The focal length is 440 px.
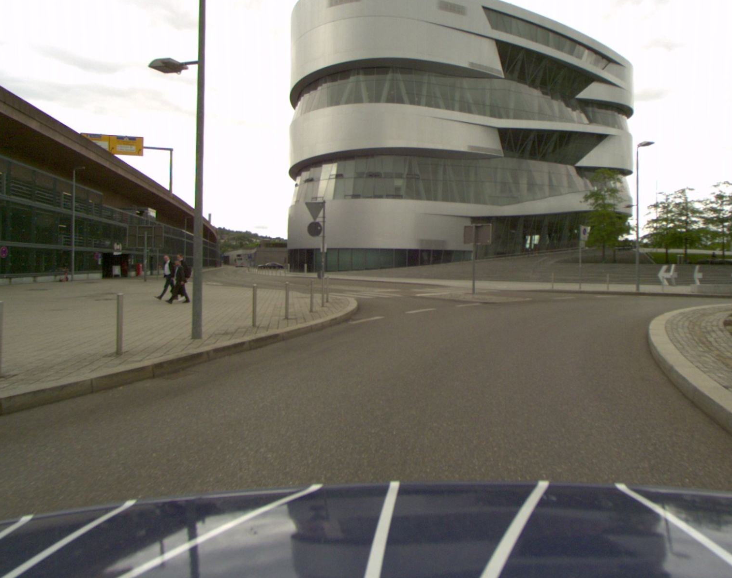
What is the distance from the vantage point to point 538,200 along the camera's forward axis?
250 ft

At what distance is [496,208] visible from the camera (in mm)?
72589

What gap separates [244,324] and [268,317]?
129 cm

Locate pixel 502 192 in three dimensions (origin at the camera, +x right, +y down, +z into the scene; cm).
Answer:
(2391, -1674, 7380)

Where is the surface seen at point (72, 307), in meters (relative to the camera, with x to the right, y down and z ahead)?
(-10.10, 0.60, 16.18)

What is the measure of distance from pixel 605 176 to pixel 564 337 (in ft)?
189

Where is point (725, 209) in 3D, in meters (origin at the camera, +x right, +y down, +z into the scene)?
(50.50, -11.06, 57.41)

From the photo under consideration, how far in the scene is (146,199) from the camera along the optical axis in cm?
6364

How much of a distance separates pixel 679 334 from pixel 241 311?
37.8ft

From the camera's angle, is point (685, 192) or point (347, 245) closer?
point (685, 192)

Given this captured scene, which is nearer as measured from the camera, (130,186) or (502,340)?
(502,340)

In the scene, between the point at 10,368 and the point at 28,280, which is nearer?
the point at 10,368

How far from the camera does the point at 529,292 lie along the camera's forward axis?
2271cm

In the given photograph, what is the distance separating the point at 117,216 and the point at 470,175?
51.9 meters

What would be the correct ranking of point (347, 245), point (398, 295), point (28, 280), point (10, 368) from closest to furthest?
point (10, 368) → point (398, 295) → point (28, 280) → point (347, 245)

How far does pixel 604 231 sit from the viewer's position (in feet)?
177

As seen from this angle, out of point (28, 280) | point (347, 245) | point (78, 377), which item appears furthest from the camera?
point (347, 245)

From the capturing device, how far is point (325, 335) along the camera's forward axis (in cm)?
1025

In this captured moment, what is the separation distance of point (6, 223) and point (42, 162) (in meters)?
16.7

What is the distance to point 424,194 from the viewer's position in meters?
68.8

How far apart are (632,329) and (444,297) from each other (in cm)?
1032

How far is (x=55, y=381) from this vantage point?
6013 millimetres

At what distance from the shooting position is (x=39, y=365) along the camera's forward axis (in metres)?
6.95
